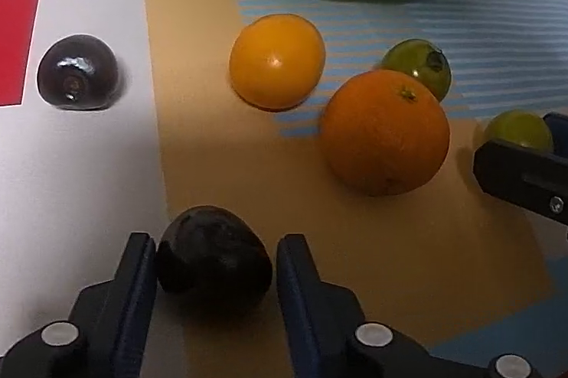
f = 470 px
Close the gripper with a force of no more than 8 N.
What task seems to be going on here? Picking up fruit
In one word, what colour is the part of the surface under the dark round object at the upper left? White
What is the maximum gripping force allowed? 8 N
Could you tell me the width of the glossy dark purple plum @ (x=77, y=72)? 1.1 inches
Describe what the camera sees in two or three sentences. Several round, fruit-like objects in dark purple, orange, yellow-orange and green sit on a surface with white, tan and blue striped areas. Two dark gripper fingers reach in from the bottom, on either side of a dark object. Another dark mechanical part is visible at the right edge, next to a green object.
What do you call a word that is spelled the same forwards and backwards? A word that reads the same in both directions is called a palindrome.
